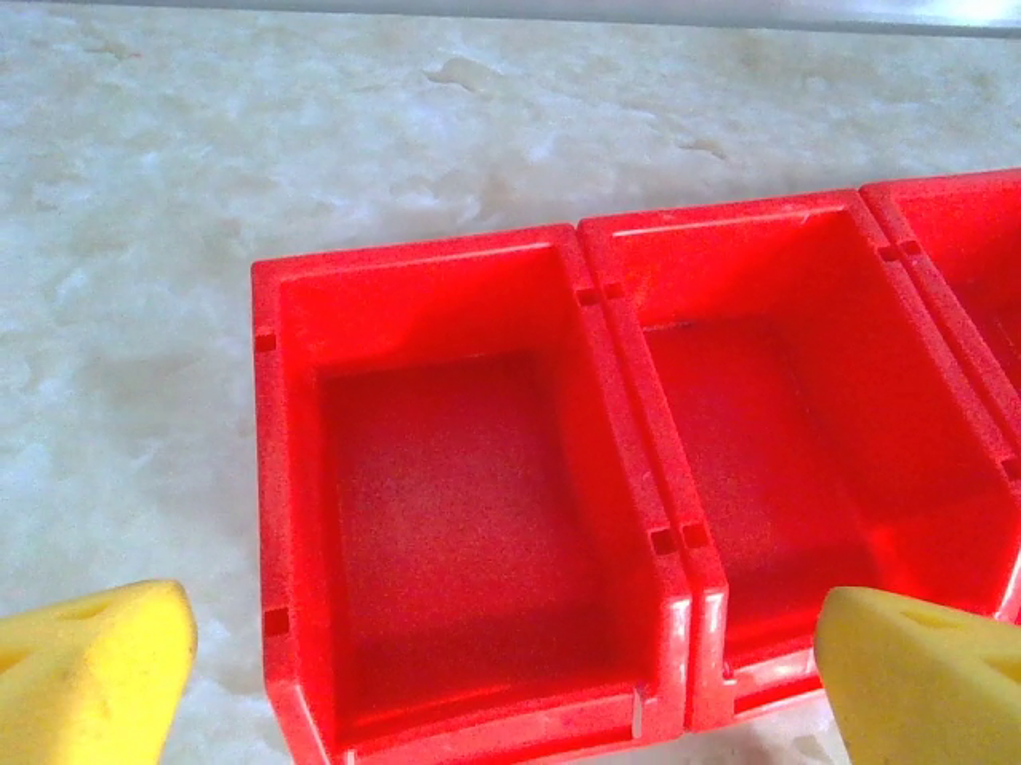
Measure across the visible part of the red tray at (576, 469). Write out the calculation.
True size ≈ 18.1 cm
Edges: (617, 218), (679, 732)
Size in pixels = √((679 - 617)² + (732 - 218)²) = 518 px
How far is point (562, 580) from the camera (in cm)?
25.4
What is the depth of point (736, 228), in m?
0.246
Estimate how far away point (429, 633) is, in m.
0.243
